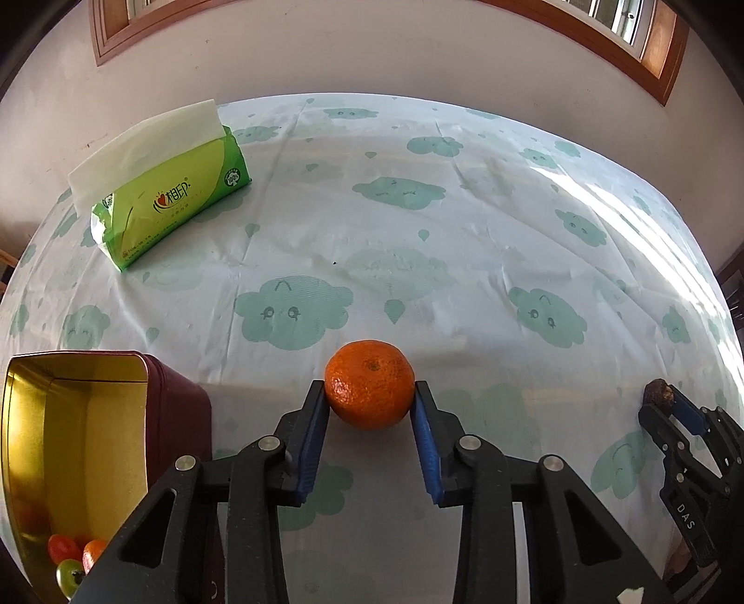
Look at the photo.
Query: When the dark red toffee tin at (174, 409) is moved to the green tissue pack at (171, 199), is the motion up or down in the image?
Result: Up
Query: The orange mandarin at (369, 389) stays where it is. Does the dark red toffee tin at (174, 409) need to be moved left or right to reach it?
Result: Right
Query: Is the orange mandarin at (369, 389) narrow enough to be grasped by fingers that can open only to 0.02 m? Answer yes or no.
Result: No
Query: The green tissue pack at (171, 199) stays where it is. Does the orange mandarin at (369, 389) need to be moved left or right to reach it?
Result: Left
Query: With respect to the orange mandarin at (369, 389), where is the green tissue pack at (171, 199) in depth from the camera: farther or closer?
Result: Farther
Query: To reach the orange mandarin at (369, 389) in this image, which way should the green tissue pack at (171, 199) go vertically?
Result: Down
